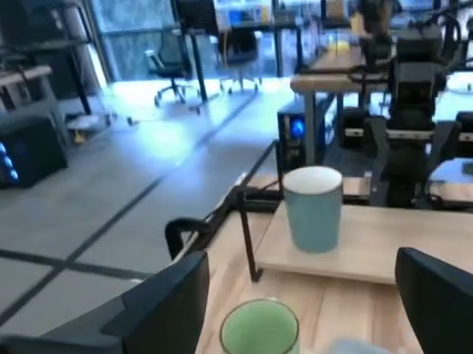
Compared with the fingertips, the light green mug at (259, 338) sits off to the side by 20 mm to the left.
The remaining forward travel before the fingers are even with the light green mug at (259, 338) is 244 mm.
